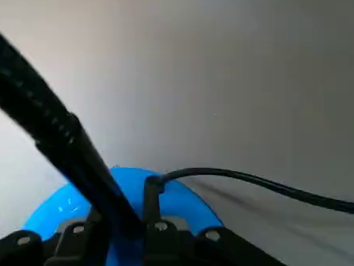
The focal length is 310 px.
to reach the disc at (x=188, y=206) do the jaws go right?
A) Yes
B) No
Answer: A
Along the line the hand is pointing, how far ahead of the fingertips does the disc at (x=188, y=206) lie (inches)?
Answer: 0.5 inches
